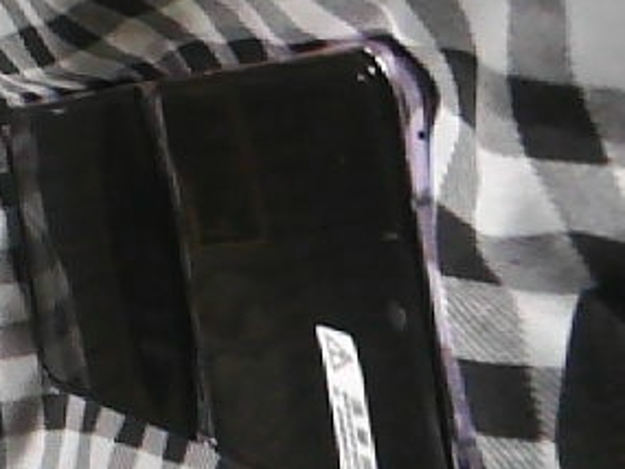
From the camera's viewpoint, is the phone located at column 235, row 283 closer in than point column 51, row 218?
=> Yes
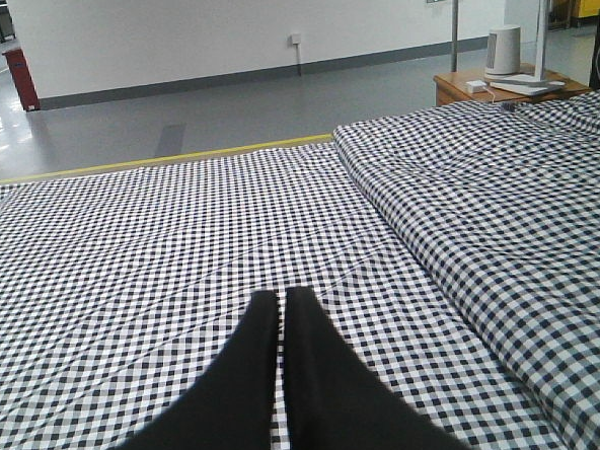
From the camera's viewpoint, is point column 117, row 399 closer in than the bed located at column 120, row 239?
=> Yes
